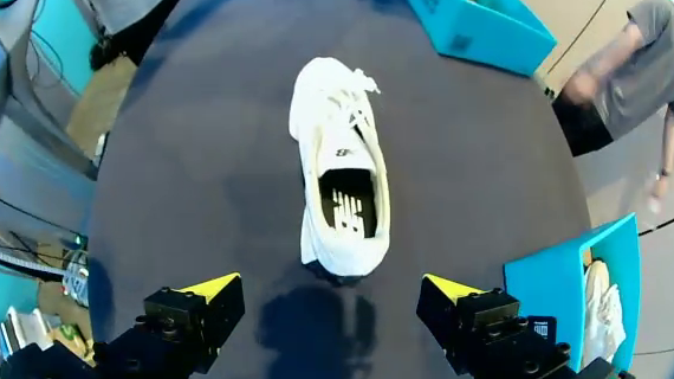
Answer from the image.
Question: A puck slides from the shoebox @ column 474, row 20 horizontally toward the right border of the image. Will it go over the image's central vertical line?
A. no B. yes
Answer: A.

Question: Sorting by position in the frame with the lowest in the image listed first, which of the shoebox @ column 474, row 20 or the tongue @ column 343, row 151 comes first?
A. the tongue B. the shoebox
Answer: A.

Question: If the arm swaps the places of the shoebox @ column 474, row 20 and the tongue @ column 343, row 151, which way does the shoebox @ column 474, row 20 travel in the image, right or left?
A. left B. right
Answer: A.

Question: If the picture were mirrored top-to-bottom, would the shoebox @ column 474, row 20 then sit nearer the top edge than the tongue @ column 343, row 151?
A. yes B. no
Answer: B.

